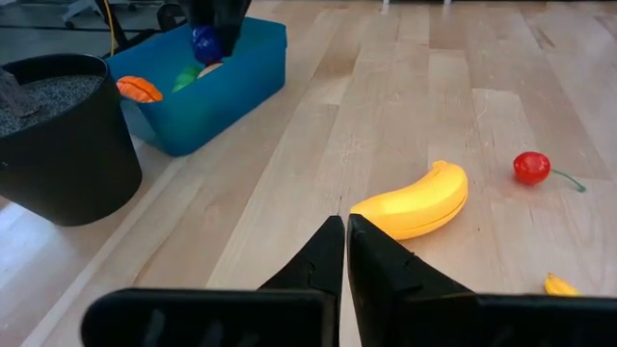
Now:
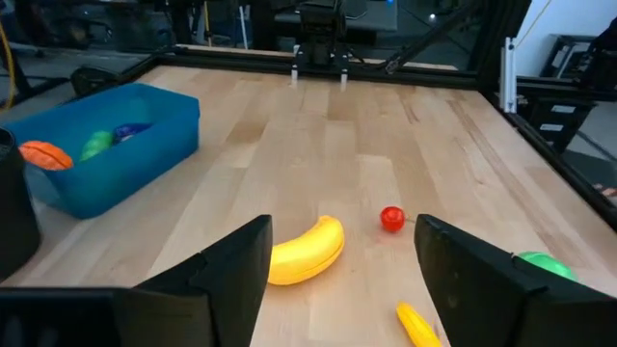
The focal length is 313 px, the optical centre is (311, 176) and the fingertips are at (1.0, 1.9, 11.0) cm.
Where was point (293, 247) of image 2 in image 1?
[406, 196]
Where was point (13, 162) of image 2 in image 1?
[109, 95]
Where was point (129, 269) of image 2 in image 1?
[222, 209]
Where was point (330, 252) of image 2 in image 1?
[451, 205]
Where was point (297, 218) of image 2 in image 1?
[403, 162]
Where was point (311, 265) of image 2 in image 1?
[428, 220]
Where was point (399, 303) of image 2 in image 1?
[548, 277]
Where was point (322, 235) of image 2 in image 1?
[441, 184]
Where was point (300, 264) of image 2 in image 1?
[415, 218]
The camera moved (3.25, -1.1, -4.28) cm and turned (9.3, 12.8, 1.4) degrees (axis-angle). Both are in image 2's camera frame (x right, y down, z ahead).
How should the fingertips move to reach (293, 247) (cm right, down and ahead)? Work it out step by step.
Same point in image 1: (406, 196)
Lens distortion: small
With the camera's turn undone = (406, 196) rotated by (-9.3, -12.8, -1.4) degrees = (336, 245)
Parallax in x = 336 - 293 = 43 px
Pixels from centre = 336 - 311 = 25 px
Depth = (focal length * move right - pixels from centre * move ahead) / parallax = (313 * 3.25 - 25 * (-4.28)) / 43 = (1017.25 - (-107)) / 43 = 1124.25 / 43 = 26.1 cm
Right of the camera = (x - centre x) * depth / focal length = (293 - 311) * 26.1 / 313 = -1.5 cm
Down from the camera = (y - centre y) * depth / focal length = (247 - 176) * 26.1 / 313 = 5.9 cm
From the fingertips = (right, down, depth) - fingertips = (-1.5, 5.9, 26.1) - (1.0, 1.9, 11.0) = (-2.5, 4.0, 15.1) cm
Between the fingers? no
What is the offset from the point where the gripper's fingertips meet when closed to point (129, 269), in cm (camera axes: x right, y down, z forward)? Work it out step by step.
Same point in image 1: (222, 209)
Lens distortion: small
With the camera's turn undone = (222, 209) rotated by (-9.3, -12.8, -1.4) degrees = (137, 271)
Parallax in x = 137 - 129 = 8 px, too small to triangulate
Depth: about 26.6 cm
Right of the camera: about -15.6 cm
Down from the camera: about 8.0 cm
From the fingertips = (right, down, depth) - fingertips = (-15.6, 8.0, 26.6) - (1.0, 1.9, 11.0) = (-16.6, 6.1, 15.6) cm
Between the fingers? no
